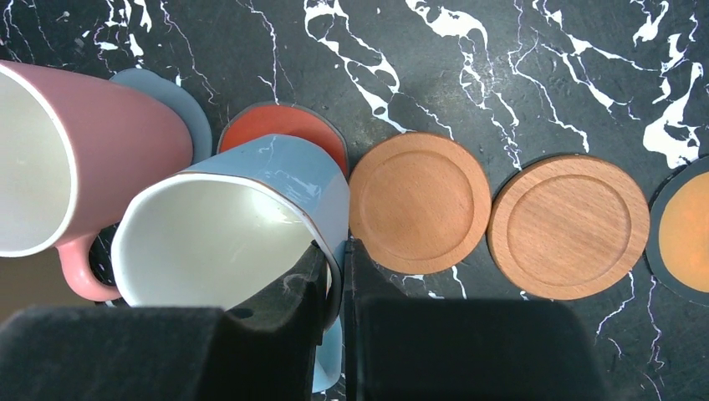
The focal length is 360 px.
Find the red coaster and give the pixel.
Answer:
[285,129]

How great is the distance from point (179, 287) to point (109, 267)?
0.172 meters

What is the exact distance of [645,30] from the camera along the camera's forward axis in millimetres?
194

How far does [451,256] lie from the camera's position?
0.229m

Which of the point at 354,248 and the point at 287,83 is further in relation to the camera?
the point at 287,83

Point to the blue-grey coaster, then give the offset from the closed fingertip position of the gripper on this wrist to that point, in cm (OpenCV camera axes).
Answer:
[180, 95], offset (-10.7, -8.9, 8.7)

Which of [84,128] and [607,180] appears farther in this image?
[607,180]

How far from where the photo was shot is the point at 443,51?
0.210m

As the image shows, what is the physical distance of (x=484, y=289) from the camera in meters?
0.238

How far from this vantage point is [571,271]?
8.68 inches

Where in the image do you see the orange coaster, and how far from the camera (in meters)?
(690, 230), 0.211 meters

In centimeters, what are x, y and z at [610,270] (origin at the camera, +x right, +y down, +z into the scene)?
(15.4, 4.0, 21.7)

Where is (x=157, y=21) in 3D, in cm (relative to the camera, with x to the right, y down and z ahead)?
(-12.6, -11.7, 22.9)

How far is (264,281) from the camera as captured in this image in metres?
0.176

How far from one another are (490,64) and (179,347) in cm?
22.1

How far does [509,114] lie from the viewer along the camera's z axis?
212mm

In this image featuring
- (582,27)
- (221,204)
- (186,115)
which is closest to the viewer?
(221,204)

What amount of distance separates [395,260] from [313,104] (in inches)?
4.43

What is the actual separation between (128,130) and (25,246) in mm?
65

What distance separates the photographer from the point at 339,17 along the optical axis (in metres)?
0.214
